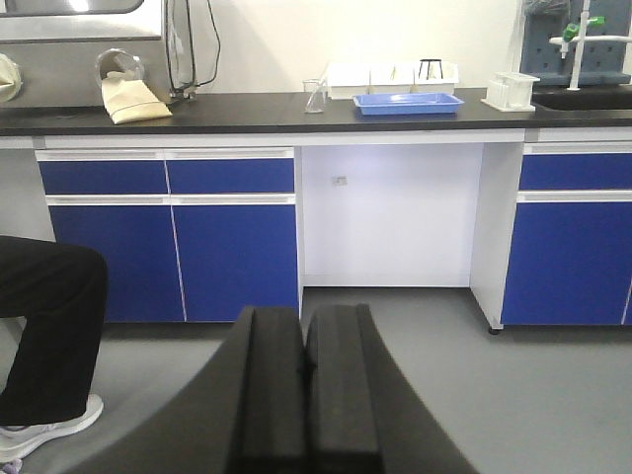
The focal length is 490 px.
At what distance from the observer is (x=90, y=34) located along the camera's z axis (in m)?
1.472

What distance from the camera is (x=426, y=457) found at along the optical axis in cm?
6.5

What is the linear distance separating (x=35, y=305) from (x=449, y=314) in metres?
1.349

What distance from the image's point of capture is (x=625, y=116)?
135.6cm

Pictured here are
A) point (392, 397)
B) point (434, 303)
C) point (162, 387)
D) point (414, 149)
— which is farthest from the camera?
point (434, 303)

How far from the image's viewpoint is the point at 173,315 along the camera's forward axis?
5.425 ft

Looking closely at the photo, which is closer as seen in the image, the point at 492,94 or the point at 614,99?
the point at 492,94

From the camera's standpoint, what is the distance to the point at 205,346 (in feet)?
5.412

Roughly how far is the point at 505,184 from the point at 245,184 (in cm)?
80.7

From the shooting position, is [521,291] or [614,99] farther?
[614,99]

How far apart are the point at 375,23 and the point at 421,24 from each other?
17.9cm

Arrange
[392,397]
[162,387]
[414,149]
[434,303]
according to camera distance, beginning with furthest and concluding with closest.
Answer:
[434,303]
[414,149]
[162,387]
[392,397]

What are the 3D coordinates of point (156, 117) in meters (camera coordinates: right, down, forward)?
(-0.463, -0.312, 1.515)

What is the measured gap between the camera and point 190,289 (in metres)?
1.615

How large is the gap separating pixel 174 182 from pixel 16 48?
0.651 metres

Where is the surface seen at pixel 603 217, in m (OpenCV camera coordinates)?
(0.880, 0.001, 1.446)

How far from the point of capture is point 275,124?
1.385m

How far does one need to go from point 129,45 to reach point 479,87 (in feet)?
4.431

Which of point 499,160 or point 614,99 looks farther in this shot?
point 614,99

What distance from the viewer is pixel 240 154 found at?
1.437 metres

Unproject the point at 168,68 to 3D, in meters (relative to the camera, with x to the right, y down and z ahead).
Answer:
(-0.433, -0.470, 1.540)

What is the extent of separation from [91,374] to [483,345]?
3.949 feet

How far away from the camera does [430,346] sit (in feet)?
5.345
